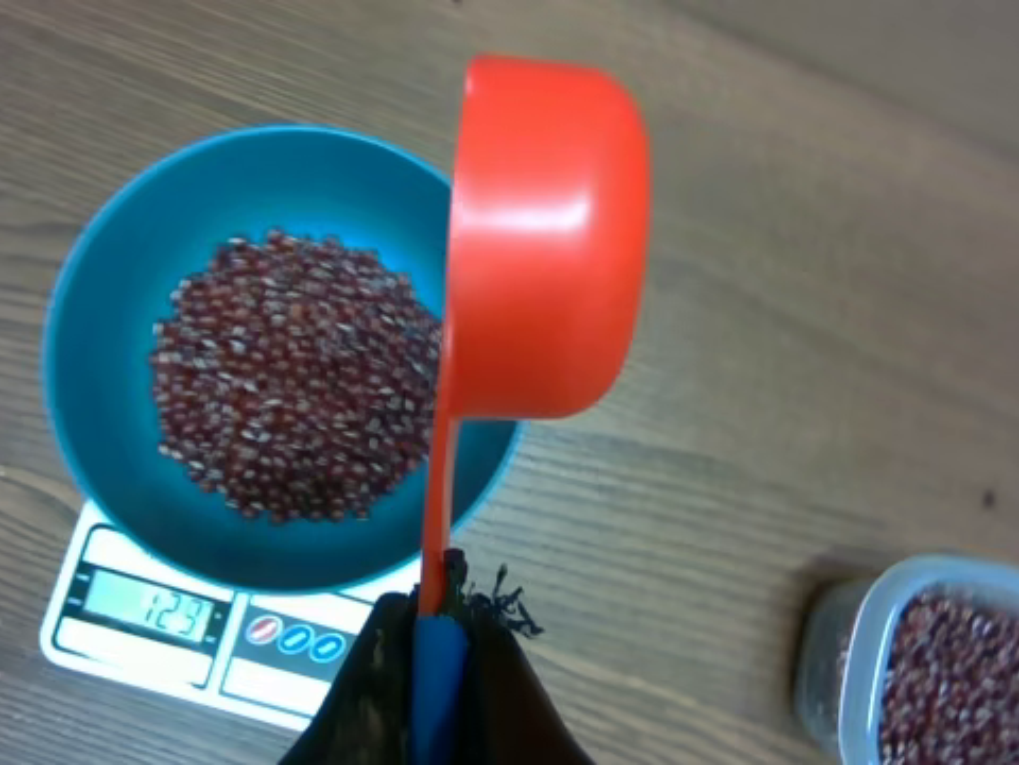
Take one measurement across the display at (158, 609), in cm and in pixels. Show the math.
Physical size: about 5.1 cm
Edges: (90, 589), (206, 623)
Size in the image = sqrt((206 - 90)^2 + (623 - 589)^2) = 121 px
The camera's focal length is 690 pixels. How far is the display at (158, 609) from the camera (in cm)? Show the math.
Distance = focal length * physical size / size in the image = 690 * 5.1 / 121 = 29.1 cm
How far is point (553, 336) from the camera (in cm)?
9.6
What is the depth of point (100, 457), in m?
0.238
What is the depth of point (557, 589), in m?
0.341
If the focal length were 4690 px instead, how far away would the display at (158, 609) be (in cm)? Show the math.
Distance = focal length * physical size / size in the image = 4690 * 5.1 / 121 = 197.7 cm
